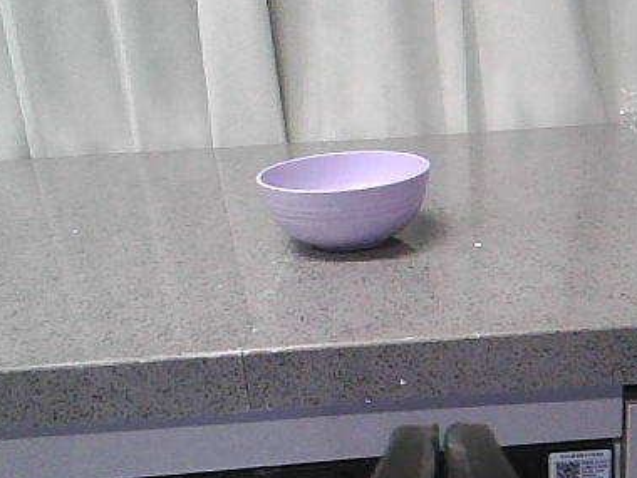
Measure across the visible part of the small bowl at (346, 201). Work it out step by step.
Physical size ~ 11.2 cm
Edge pixels: (269, 201), (421, 201)
Size in pixels = 421 - 269 = 152 px
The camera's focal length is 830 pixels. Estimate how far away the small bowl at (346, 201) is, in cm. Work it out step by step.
Distance = focal length * physical size / size in pixels = 830 * 11.2 / 152 = 61.2 cm
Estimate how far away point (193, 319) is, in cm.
52.8
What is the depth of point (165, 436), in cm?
51.0
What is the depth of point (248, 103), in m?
1.05
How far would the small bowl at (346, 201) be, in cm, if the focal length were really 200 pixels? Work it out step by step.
Distance = focal length * physical size / size in pixels = 200 * 11.2 / 152 = 14.7 cm
